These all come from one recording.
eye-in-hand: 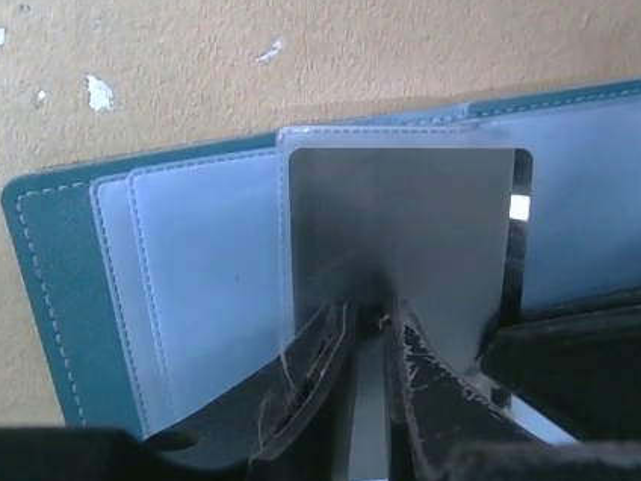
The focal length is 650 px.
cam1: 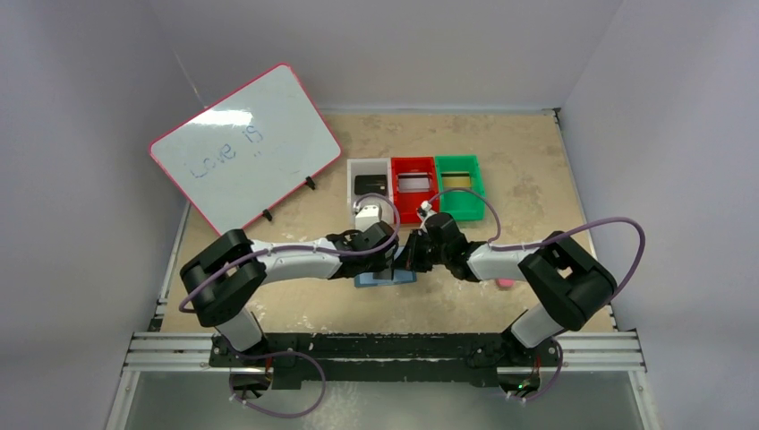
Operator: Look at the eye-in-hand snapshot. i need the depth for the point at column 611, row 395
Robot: Close to 0.133 metres.
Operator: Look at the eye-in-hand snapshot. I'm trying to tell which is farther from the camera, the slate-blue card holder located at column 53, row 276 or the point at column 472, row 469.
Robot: The slate-blue card holder located at column 53, row 276 is the farther one.
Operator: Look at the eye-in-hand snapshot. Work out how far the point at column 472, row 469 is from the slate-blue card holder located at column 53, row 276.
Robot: About 0.134 metres apart.
